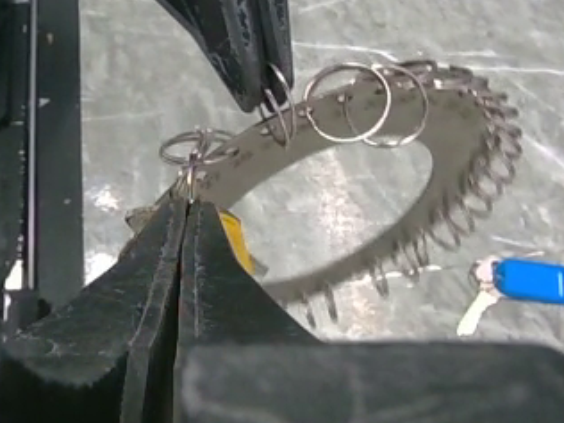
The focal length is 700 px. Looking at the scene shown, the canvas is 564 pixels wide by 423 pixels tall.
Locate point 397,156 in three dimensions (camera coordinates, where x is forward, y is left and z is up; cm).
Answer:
(46.3, -7.4, 3.7)

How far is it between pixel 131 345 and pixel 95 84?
0.445 metres

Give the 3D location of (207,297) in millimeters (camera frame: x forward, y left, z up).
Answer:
(94, 10, -11)

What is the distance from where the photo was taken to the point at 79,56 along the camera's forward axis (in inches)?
20.00

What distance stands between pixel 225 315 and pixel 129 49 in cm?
45.2

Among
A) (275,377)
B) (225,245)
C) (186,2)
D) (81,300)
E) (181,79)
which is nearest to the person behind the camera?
(275,377)

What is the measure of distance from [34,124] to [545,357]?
19.24 inches

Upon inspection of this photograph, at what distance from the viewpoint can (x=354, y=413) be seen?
0.110ft

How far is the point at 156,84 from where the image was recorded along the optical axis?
49.2 centimetres

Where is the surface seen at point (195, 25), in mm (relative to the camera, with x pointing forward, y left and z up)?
(184, 23, 50)

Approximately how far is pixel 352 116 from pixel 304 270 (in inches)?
9.68

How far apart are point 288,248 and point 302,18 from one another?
18.2cm

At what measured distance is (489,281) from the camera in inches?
16.75

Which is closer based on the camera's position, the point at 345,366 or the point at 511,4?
the point at 345,366

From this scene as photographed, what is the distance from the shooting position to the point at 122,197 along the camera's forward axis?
1.491 feet

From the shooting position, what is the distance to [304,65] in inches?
19.51

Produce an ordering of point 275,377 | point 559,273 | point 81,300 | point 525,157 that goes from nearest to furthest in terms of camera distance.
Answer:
1. point 275,377
2. point 81,300
3. point 559,273
4. point 525,157

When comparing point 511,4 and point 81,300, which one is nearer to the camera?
point 81,300

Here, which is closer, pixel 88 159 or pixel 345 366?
pixel 345 366

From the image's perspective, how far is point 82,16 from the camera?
0.521 metres

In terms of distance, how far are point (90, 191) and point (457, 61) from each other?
0.268 metres

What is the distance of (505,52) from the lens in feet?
1.626

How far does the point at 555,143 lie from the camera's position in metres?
0.464
